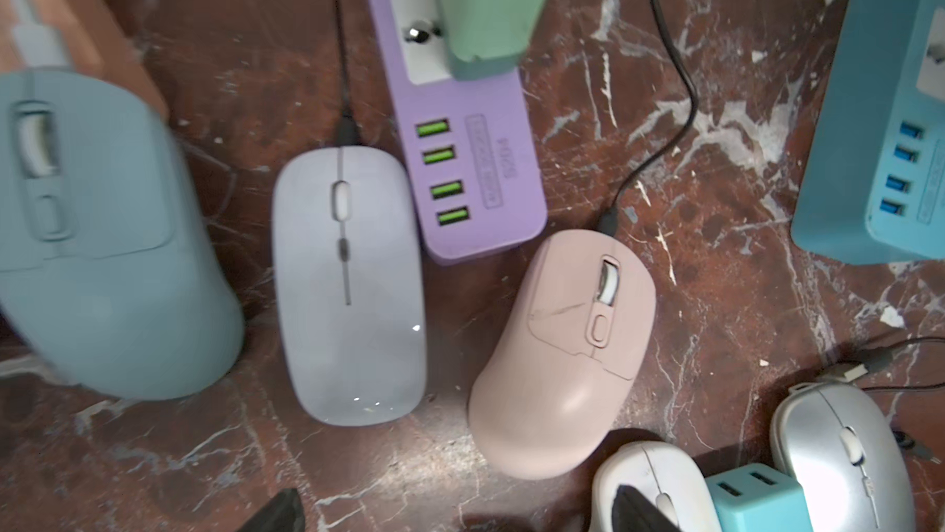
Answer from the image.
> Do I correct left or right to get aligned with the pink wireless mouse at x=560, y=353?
Right, no doubt.
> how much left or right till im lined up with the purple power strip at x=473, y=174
Around 0.006 meters right.
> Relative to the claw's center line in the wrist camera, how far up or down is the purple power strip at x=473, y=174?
Should be 0.070 meters up.
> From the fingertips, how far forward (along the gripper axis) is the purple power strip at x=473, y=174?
About 0.078 meters.
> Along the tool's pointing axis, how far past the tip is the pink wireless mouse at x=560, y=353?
Approx. 0.053 meters.
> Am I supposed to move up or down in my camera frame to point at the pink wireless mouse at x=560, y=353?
Direction: up.
